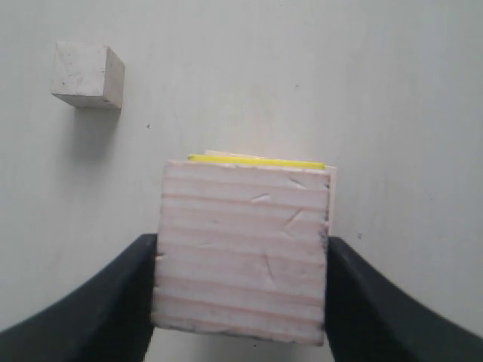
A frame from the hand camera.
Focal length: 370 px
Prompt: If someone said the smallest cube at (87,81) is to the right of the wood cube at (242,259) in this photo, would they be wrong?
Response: yes

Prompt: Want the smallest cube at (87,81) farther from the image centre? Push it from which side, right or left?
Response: right

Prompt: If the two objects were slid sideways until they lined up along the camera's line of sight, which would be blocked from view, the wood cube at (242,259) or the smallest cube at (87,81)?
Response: the smallest cube

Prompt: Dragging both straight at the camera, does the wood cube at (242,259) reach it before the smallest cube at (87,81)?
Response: yes

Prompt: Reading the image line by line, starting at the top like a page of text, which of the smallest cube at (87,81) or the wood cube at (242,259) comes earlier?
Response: the smallest cube

